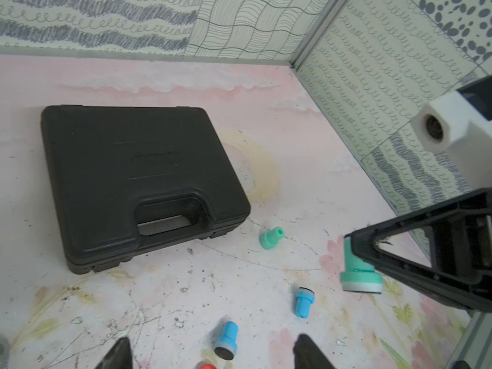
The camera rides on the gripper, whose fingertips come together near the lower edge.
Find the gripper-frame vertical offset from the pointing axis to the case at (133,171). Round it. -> 3 cm down
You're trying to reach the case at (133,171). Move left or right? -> left
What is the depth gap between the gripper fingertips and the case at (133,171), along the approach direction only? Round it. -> approximately 24 cm
